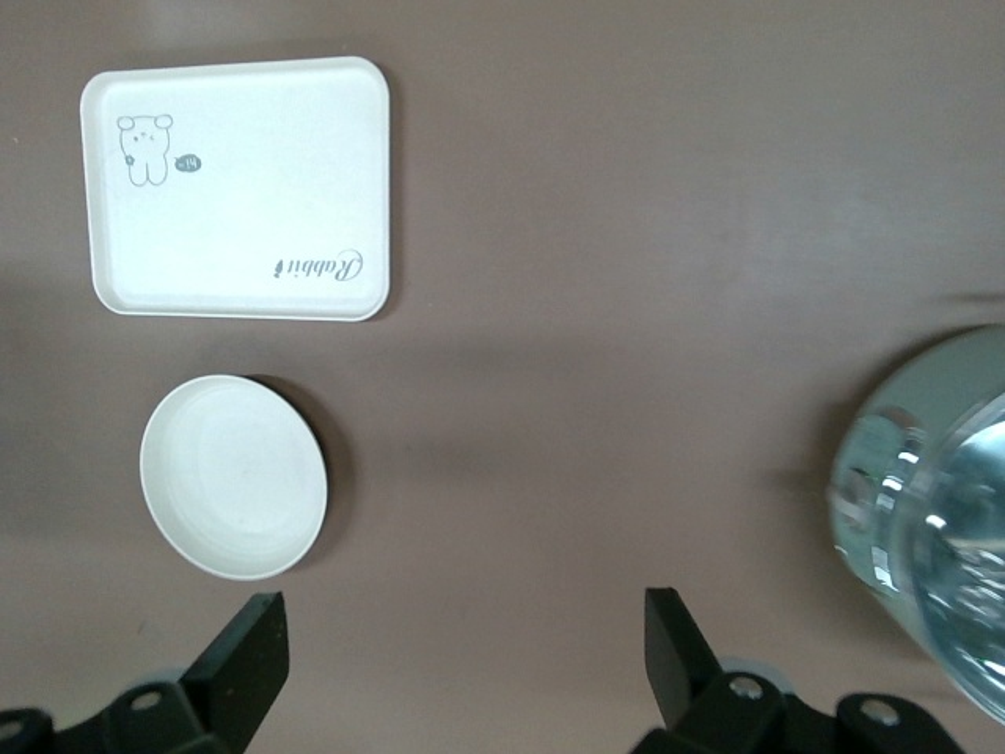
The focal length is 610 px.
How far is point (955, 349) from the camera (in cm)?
42.2
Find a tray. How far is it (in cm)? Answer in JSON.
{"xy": [241, 187], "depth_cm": 53.9}
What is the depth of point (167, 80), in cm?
53.9
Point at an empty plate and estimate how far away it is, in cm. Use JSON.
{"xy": [233, 476], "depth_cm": 59.1}
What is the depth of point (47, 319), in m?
0.609
